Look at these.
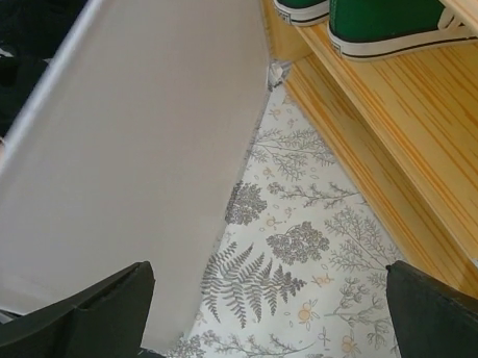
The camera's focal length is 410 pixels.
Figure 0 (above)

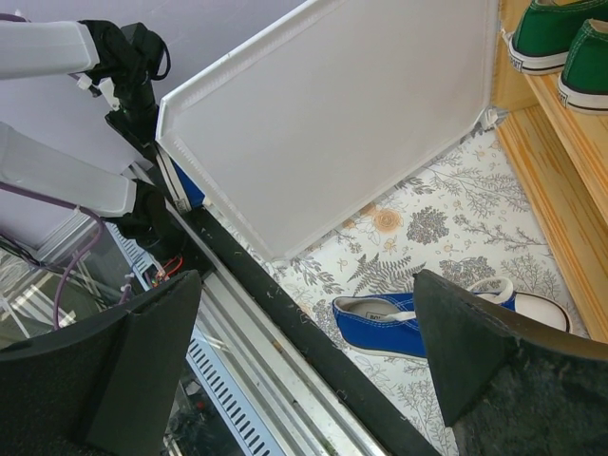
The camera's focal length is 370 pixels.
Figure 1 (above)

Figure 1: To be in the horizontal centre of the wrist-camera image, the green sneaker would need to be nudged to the left.
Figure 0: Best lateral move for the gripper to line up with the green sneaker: right.
